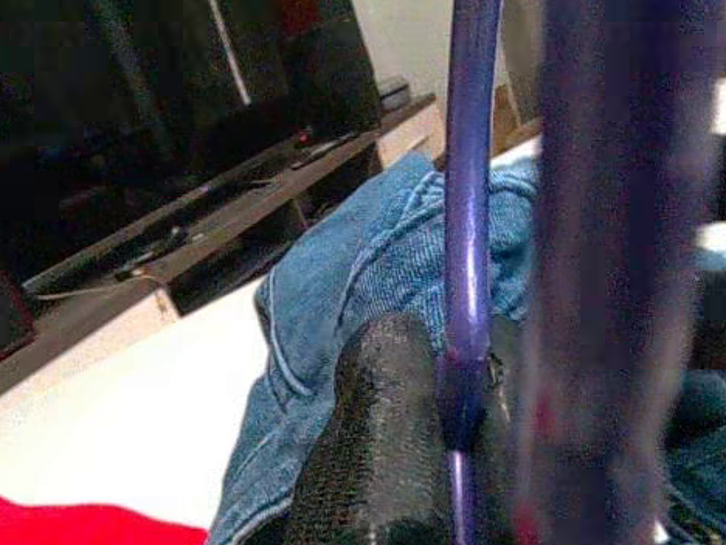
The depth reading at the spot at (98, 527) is 15.0 inches.
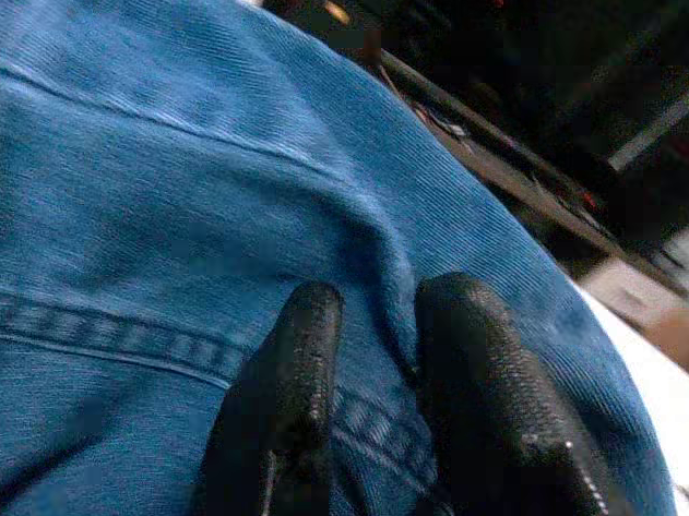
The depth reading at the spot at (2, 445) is 3.3 inches.
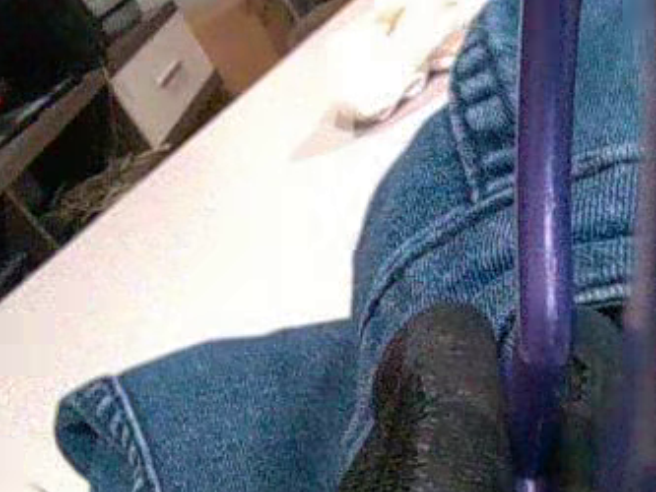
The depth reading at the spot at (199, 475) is 6.6 inches.
